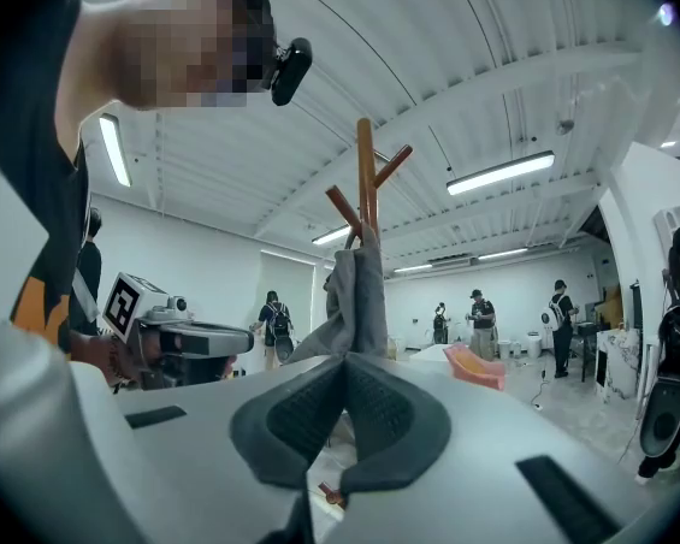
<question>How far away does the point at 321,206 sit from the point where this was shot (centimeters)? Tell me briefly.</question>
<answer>The point at 321,206 is at a depth of 270 centimeters.</answer>
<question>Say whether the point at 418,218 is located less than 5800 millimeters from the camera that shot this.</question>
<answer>yes</answer>
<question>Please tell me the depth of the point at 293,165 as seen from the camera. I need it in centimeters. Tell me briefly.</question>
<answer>Measured from the camera, the point at 293,165 is 191 centimeters away.</answer>
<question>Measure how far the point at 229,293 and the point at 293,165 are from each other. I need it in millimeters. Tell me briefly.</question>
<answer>Going straight from the point at 229,293 to the point at 293,165 covers 2472 millimeters.</answer>
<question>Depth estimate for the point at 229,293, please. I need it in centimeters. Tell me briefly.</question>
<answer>The point at 229,293 appears at a camera distance of 304 centimeters.</answer>
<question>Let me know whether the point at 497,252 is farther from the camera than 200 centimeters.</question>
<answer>yes</answer>
